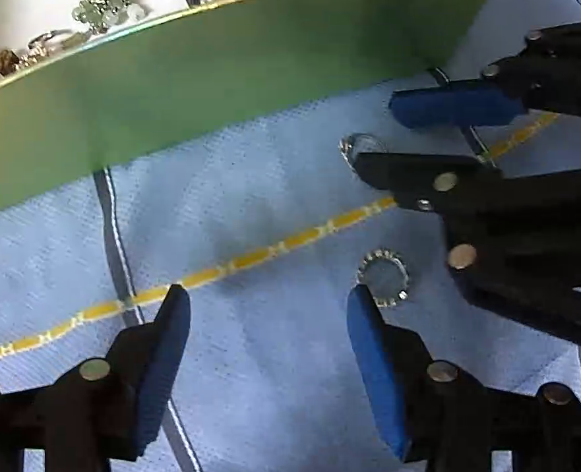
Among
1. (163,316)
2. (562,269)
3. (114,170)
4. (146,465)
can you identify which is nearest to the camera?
(562,269)

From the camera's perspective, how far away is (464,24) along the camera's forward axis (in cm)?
14.8

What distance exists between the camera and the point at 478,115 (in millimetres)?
138

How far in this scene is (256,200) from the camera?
6.20 inches

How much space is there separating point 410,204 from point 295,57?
6.4 cm

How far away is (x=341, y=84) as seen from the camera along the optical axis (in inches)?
6.44

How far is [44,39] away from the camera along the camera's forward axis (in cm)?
16.5

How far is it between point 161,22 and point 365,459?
0.16m

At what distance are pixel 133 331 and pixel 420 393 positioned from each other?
0.07m

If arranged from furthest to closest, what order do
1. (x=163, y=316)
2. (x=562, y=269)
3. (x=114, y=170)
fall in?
(x=114, y=170) > (x=163, y=316) > (x=562, y=269)

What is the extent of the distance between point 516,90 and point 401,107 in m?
0.05

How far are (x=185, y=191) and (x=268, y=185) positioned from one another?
3.3 cm

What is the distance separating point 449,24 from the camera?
5.67 inches

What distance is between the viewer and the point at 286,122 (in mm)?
167

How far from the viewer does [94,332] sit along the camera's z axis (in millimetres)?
137

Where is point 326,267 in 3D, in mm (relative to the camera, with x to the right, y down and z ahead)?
(14, 12, 153)

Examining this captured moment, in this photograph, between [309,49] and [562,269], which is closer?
[562,269]

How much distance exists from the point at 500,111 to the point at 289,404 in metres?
0.13

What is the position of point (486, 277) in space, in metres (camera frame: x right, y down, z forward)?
(0.046, 0.011, 0.087)

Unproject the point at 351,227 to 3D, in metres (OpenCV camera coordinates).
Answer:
(0.024, -0.003, 0.158)

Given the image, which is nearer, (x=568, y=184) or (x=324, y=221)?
(x=568, y=184)

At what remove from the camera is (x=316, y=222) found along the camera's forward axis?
0.16 meters

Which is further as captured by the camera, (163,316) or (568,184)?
(163,316)
